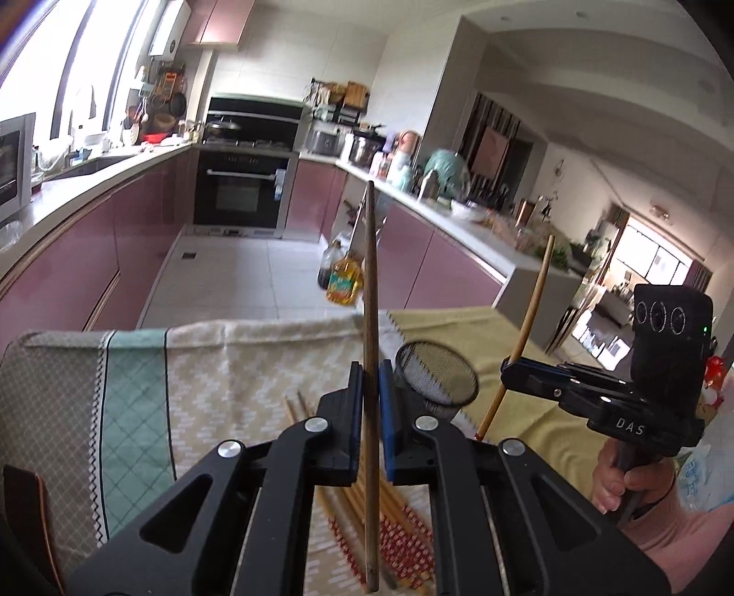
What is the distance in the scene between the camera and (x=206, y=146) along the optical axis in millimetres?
1686

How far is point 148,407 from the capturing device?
0.698 ft

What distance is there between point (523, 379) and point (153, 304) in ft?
5.644

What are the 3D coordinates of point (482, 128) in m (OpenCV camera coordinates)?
(1.499, -2.233, 3.033)

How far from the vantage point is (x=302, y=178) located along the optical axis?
2163mm

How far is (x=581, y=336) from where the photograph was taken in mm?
3571

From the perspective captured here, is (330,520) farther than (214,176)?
No

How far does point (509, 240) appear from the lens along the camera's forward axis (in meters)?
0.998

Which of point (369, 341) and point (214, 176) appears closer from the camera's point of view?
point (369, 341)

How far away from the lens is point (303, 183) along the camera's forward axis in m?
2.194

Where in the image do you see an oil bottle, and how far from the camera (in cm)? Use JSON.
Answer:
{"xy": [344, 280], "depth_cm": 175.2}

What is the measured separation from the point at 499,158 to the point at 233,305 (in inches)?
149.42

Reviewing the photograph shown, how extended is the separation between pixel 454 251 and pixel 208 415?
37.43 inches

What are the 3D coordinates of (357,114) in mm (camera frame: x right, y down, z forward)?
(-115, -1849, 2431)

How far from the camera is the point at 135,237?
0.924 metres

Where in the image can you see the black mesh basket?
(436, 381)

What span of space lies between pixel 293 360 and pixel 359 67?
118.09 inches

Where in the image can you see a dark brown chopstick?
(370, 275)

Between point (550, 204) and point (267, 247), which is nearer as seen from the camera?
point (267, 247)

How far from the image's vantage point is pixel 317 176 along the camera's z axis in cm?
220.4
